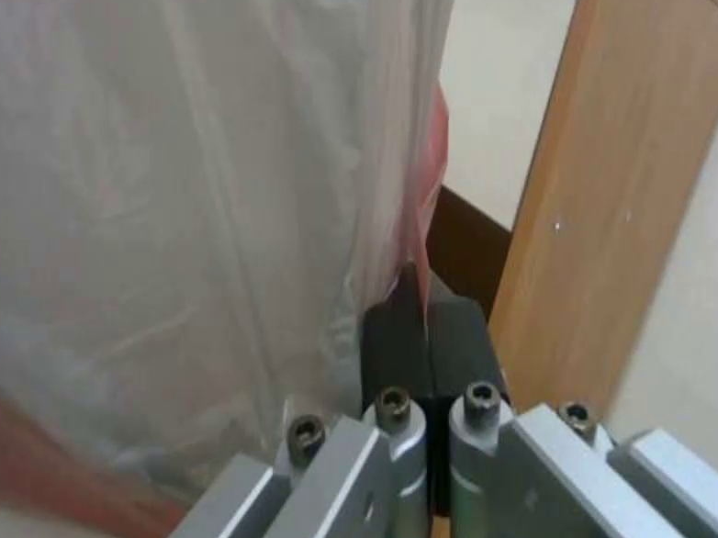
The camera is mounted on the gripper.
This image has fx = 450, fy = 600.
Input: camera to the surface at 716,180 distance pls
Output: It's 46.3 cm away.
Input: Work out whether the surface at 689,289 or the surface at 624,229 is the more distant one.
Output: The farther one is the surface at 689,289.
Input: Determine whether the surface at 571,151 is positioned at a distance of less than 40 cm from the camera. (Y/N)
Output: Y
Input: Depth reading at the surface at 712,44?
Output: About 37.4 cm from the camera.
